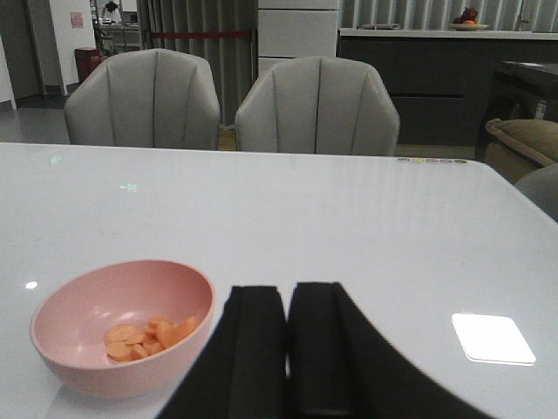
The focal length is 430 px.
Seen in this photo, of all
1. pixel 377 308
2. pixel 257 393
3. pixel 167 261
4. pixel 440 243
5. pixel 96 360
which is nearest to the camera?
pixel 257 393

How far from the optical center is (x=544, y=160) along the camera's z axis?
1210 mm

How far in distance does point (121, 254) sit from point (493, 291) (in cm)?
42.2

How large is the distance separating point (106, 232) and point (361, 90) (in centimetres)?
85.8

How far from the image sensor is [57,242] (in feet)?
1.78

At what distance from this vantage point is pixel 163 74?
4.310 ft

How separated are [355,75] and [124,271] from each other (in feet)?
3.25

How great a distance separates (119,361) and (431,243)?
39.4cm

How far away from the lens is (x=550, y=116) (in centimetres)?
144.4

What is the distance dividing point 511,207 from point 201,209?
18.67 inches

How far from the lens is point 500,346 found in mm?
385

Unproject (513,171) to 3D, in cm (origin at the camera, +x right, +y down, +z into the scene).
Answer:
(73.3, -8.6, 134.1)

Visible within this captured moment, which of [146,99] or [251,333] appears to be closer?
[251,333]

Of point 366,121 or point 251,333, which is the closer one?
point 251,333

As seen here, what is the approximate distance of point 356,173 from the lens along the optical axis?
802 mm

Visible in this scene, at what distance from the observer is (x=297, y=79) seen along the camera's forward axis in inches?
49.19

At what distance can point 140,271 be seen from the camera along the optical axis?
1.294 ft

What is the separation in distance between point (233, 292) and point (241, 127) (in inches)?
43.64

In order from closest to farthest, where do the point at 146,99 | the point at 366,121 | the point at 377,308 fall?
the point at 377,308, the point at 366,121, the point at 146,99

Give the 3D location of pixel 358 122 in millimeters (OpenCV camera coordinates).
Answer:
(231, -215, 1207)

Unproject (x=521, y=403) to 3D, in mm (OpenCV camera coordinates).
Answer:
(185, 154, 326)

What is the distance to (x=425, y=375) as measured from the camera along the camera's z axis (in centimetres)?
7.6

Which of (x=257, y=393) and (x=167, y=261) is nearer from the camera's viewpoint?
(x=257, y=393)
